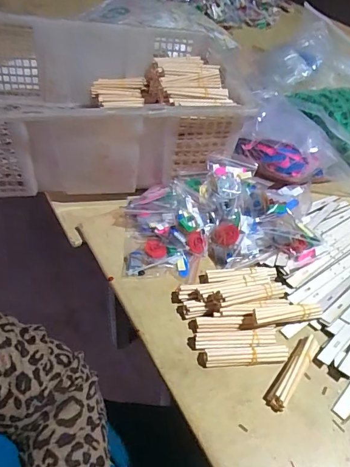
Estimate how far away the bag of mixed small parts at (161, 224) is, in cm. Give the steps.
Endpoints: (182, 180), (182, 279)
Real span ≈ 15.2 cm
Span in the image = 279 − 180 = 99 px
Focal length ≈ 380 px
Distance from the camera = focal length × real span / span in the image = 380 × 15.2 / 99 = 58.3 cm
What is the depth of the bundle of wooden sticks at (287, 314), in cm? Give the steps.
Endpoints: (253, 316), (321, 310)
Real span ≈ 8.9 cm
Span in the image = √((321 − 253)² + (316 − 310)²) = 68 px
Distance from the camera = focal length × real span / span in the image = 380 × 8.9 / 68 = 49.7 cm
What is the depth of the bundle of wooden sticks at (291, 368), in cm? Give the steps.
Endpoints: (313, 335), (271, 409)
Real span ≈ 10.2 cm
Span in the image = √((313 − 271)² + (409 − 335)²) = 85 px
Distance from the camera = focal length × real span / span in the image = 380 × 10.2 / 85 = 45.6 cm
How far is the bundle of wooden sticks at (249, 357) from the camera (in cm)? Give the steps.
Endpoints: (198, 360), (289, 353)
Real span ≈ 11.1 cm
Span in the image = √((289 − 198)² + (360 − 353)²) = 91 px
Distance from the camera = focal length × real span / span in the image = 380 × 11.1 / 91 = 46.4 cm
